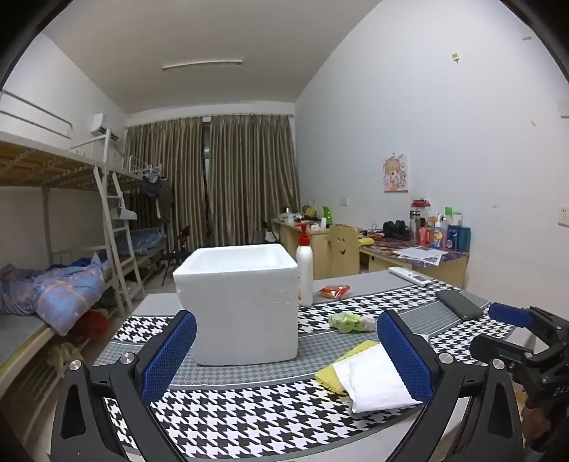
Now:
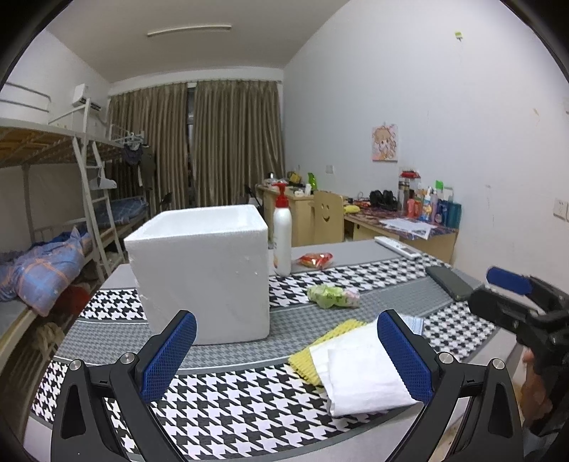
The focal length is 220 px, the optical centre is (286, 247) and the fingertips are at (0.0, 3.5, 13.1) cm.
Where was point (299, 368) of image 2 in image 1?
[325, 381]
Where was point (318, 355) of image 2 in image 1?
[340, 369]
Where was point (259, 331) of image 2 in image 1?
[289, 353]
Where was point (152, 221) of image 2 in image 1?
[192, 258]
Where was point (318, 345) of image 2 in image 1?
[339, 362]
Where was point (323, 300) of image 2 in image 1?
[342, 326]
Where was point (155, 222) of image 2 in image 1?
[195, 258]
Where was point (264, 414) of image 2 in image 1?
[295, 419]
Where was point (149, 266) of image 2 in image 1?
[194, 297]
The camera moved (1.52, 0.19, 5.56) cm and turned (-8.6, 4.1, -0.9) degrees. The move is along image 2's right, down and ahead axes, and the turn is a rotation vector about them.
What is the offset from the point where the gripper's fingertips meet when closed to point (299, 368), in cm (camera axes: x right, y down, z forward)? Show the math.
In image 1: (325, 381)
Lens distortion: too large to triangulate
Depth ≈ 22.3 cm
Right of the camera ≈ 1.5 cm
Down from the camera ≈ 13.8 cm
From the fingertips = (right, down, depth) − fingertips = (1.5, 13.8, 22.3) − (0.0, 3.5, 13.1) = (1.5, 10.3, 9.2) cm
Is that point where the fingertips would close? no
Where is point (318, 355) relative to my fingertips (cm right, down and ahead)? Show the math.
In image 1: (340, 369)
Lens distortion: too large to triangulate
Depth ≈ 22.3 cm
Right of the camera ≈ 3.6 cm
Down from the camera ≈ 12.1 cm
From the fingertips = (right, down, depth) − fingertips = (3.6, 12.1, 22.3) − (0.0, 3.5, 13.1) = (3.6, 8.6, 9.2) cm
Is that point where the fingertips would close? no
